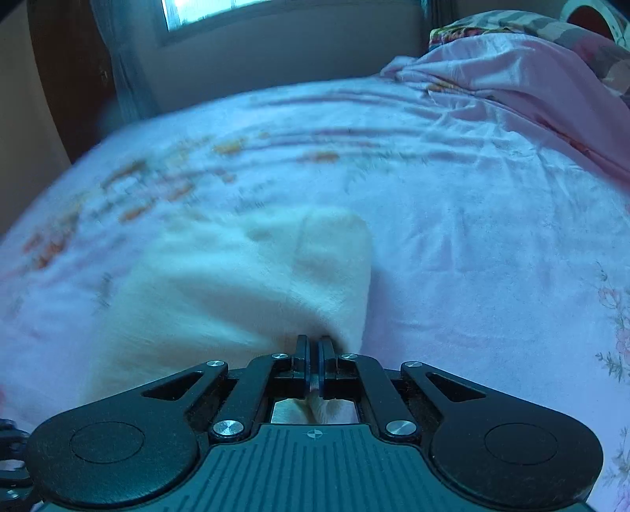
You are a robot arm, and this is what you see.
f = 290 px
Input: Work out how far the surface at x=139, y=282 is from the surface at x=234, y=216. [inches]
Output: 3.8in
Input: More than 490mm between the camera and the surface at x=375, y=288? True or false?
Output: false
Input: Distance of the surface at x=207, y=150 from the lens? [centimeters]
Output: 47.9cm
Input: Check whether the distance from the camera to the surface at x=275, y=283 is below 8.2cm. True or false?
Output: false
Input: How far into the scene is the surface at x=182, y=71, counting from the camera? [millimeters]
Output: 1379mm
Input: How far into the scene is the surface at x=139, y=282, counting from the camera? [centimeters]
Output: 18.2cm
